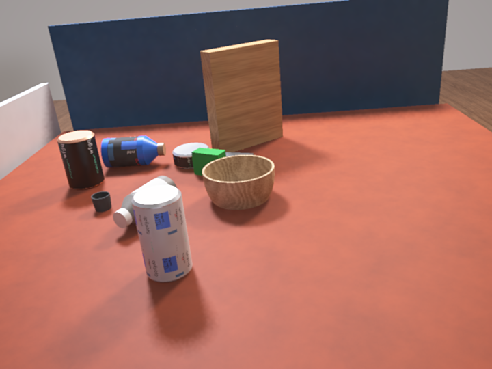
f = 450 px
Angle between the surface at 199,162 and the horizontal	90 deg
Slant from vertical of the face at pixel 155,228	0 deg
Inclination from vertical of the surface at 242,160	1 deg
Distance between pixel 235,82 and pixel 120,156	0.309 metres
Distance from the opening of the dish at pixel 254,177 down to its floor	0.050 metres
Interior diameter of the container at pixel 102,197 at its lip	0.031 metres
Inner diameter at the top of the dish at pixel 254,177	0.126 metres
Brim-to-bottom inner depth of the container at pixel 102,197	0.022 metres
